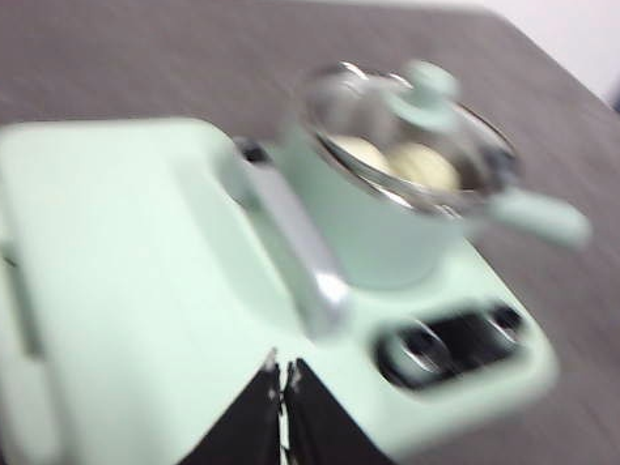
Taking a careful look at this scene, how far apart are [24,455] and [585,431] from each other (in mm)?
412

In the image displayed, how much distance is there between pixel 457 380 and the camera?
393 millimetres

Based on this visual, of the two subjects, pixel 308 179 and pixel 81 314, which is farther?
pixel 308 179

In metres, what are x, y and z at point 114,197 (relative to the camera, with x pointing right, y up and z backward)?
(-0.120, 0.021, -0.361)

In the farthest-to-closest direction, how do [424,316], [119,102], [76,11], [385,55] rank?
[385,55]
[76,11]
[119,102]
[424,316]

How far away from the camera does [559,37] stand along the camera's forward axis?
1.29 metres

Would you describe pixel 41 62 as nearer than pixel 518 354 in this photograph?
No

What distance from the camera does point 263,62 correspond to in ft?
2.33

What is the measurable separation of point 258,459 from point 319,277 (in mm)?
236

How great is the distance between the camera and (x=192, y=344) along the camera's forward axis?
308 millimetres

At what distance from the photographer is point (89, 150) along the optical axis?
38.1cm

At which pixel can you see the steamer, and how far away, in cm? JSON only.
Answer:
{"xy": [387, 217], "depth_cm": 37.3}

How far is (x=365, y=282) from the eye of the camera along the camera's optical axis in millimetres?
418

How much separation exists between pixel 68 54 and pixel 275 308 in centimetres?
40.0

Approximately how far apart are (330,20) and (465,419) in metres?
0.63

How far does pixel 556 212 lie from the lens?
46.2 centimetres

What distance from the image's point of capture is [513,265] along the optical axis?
0.60 metres

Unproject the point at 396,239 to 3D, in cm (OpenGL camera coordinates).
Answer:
(5.6, -0.5, -38.5)
